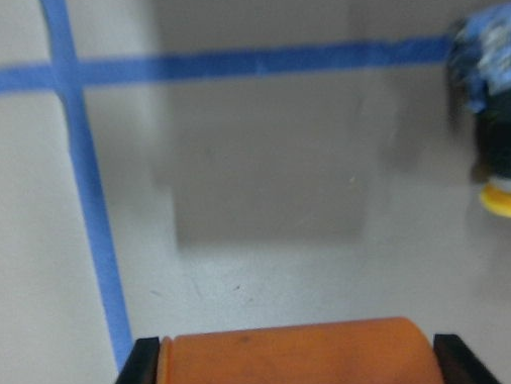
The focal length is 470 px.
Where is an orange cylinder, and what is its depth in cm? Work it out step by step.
Location: (366, 370)
Opposite edges: (158, 369), (438, 369)
Size in the image = 438 - 158 = 280 px
Actual size ~ 7.8 cm
Depth = focal length * actual size / size in the image = 470 * 7.8 / 280 = 13.1 cm
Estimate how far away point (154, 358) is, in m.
0.134
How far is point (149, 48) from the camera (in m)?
0.173
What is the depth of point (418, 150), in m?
0.199
